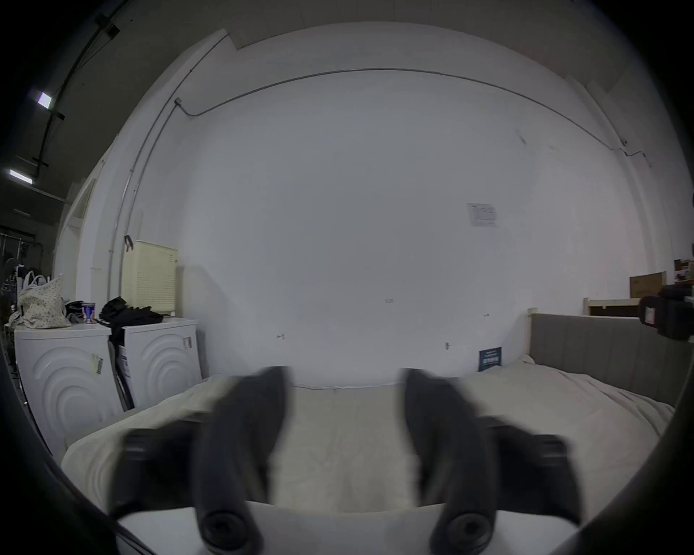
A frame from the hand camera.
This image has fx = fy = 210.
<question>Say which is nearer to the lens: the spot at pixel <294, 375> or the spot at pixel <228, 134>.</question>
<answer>The spot at pixel <294, 375>.</answer>
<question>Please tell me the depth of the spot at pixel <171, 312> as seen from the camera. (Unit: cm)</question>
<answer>110.2 centimetres.</answer>
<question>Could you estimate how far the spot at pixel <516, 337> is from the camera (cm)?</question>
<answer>101.8 centimetres.</answer>
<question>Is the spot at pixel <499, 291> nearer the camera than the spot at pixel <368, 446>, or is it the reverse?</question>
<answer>The spot at pixel <368, 446>.</answer>
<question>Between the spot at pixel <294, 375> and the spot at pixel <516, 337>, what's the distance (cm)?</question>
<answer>144.6 centimetres.</answer>
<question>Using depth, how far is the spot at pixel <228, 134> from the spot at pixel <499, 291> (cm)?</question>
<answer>252.6 centimetres.</answer>
